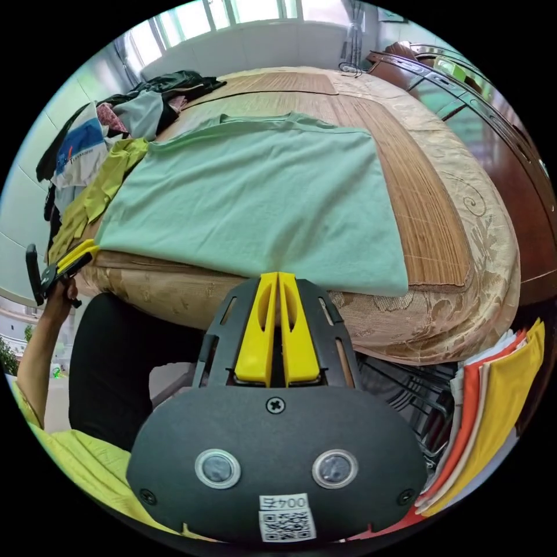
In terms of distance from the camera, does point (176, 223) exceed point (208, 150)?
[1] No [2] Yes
[1]
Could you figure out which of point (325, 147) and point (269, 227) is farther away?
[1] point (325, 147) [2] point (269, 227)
[1]
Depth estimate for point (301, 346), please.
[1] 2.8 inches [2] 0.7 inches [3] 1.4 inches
[1]
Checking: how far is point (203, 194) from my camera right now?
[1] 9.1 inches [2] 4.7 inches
[1]
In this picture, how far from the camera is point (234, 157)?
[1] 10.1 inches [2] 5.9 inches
[1]
